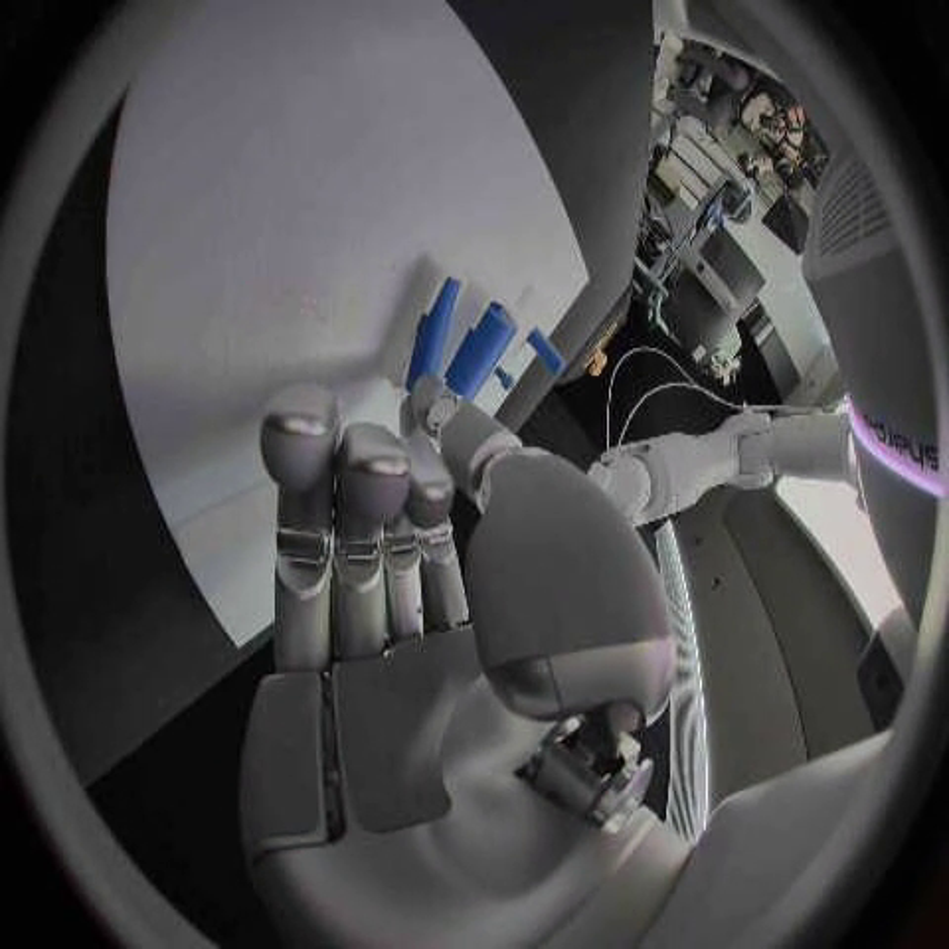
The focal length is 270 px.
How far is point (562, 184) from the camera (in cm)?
12.7
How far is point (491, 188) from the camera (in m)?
0.10
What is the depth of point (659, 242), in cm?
129.6
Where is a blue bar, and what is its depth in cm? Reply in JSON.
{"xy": [485, 345], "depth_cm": 14.4}
